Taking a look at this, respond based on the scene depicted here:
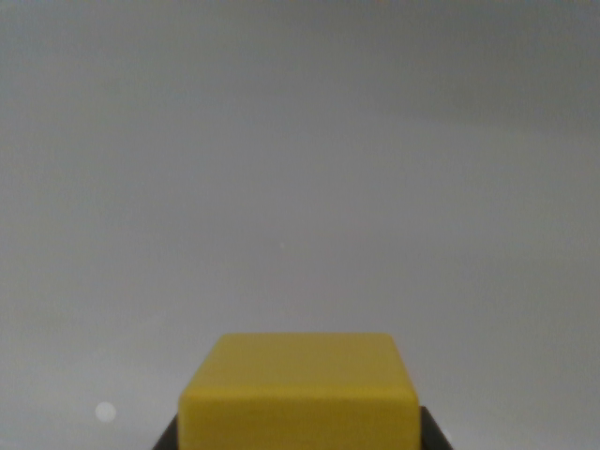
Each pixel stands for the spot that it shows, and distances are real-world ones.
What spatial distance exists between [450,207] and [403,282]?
62 mm

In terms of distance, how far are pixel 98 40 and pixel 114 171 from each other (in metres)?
0.092

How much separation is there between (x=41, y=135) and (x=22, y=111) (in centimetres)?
2.2

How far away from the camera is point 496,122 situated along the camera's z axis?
0.390 metres

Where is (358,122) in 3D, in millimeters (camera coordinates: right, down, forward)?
(38, -76, 398)

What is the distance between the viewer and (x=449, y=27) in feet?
1.270

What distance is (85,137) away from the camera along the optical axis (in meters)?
0.418

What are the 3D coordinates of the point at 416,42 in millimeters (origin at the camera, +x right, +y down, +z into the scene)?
(76, -128, 390)

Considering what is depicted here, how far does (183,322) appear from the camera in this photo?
42.3 centimetres

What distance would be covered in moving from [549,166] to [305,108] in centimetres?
17.0

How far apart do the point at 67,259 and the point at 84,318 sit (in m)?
0.046

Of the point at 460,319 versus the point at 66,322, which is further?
the point at 66,322

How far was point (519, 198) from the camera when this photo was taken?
1.287ft

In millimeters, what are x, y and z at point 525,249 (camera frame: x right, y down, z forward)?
(152, 13, 395)

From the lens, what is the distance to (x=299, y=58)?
399 mm

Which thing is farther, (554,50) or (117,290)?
(117,290)

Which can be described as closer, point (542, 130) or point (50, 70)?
point (542, 130)

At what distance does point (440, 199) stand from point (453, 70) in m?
0.087

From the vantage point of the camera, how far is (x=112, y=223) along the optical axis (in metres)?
0.422

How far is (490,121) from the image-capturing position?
0.390 meters

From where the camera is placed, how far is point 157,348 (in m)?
0.426
